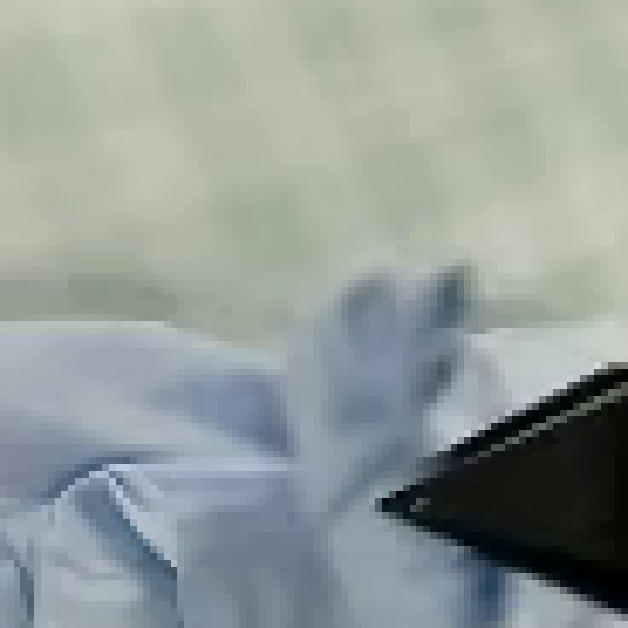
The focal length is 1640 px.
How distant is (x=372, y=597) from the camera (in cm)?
61.9

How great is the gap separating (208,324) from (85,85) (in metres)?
0.10

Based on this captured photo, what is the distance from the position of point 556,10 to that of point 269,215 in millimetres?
222

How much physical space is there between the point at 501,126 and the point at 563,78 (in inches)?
2.14

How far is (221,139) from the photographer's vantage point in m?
0.66

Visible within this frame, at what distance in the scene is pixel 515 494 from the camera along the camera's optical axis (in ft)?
1.53

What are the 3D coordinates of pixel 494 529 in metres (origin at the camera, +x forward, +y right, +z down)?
(0.469, 0.052, 0.062)

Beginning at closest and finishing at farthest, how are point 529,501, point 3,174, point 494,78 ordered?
point 529,501 < point 3,174 < point 494,78

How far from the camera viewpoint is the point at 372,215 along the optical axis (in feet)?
2.26

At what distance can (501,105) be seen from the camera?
2.478ft

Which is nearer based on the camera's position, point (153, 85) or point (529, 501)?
point (529, 501)

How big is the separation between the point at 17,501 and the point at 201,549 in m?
0.07

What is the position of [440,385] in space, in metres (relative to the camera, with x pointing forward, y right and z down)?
(0.669, 0.051, 0.029)

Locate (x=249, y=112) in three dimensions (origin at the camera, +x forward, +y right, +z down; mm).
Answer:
(669, -26, -80)

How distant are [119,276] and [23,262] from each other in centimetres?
3.8

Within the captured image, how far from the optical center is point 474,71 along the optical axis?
75.2 centimetres

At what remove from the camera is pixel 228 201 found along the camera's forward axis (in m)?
0.65

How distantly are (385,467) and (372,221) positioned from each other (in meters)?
0.11

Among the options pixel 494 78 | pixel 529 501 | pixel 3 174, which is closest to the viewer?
pixel 529 501

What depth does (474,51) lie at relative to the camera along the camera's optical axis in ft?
2.48

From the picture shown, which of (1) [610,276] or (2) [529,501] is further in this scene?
(1) [610,276]

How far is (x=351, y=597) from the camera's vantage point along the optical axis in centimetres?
61.4
